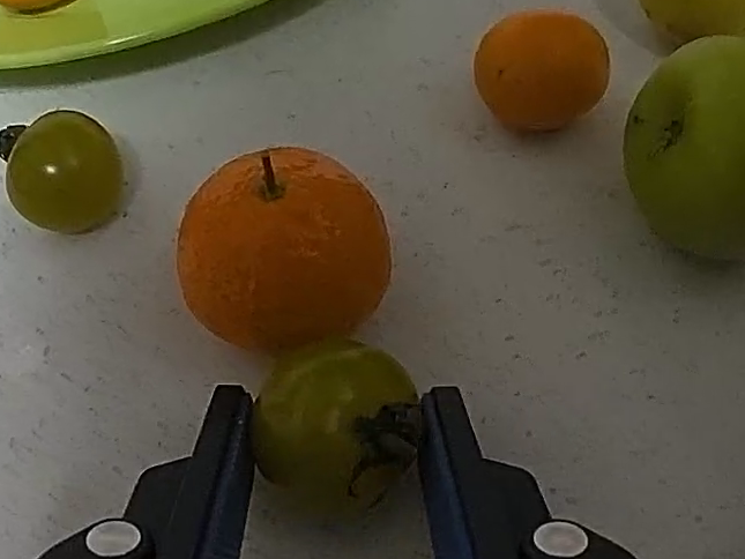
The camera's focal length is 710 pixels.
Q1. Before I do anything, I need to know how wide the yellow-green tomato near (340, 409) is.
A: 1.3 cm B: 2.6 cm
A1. B

